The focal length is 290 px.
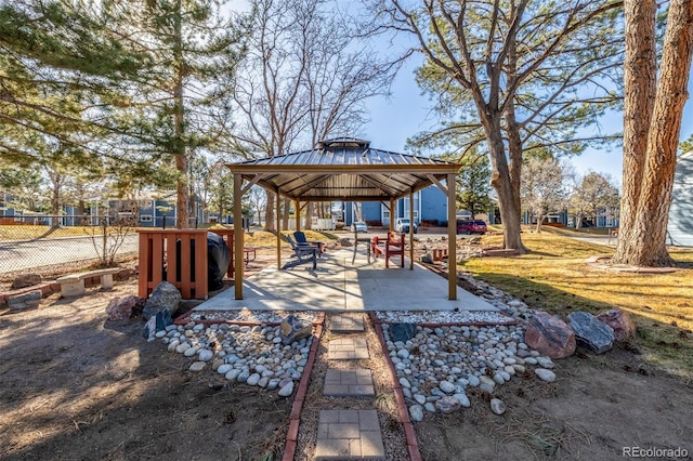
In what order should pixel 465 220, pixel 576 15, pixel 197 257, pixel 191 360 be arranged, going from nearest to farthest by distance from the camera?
pixel 191 360, pixel 197 257, pixel 576 15, pixel 465 220

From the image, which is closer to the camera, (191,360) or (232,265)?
(191,360)

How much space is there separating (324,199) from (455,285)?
265 inches

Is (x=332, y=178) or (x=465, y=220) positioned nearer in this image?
(x=332, y=178)

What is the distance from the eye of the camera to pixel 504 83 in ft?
38.1

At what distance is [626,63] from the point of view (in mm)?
6762

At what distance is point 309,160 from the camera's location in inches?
201

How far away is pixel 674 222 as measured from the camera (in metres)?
13.7

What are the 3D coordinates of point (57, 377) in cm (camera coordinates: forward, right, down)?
(282, -278, 141)

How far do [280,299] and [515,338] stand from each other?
333cm

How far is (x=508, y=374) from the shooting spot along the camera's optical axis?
277cm

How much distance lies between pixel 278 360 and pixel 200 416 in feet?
2.86

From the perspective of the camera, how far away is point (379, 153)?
229 inches

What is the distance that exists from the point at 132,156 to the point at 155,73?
69.4 inches

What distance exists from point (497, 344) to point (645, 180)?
5844 millimetres

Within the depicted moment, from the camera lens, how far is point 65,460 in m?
1.85

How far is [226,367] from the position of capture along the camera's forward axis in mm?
2900

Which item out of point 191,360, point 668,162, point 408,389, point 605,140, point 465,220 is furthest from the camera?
point 465,220

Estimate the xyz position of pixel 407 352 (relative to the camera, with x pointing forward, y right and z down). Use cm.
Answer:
(313, 65, 130)

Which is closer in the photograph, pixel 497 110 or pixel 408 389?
pixel 408 389

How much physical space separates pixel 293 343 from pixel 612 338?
3.56m

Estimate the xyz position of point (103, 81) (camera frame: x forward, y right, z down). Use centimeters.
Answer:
(515, -427, -262)

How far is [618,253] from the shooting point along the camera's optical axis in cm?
671
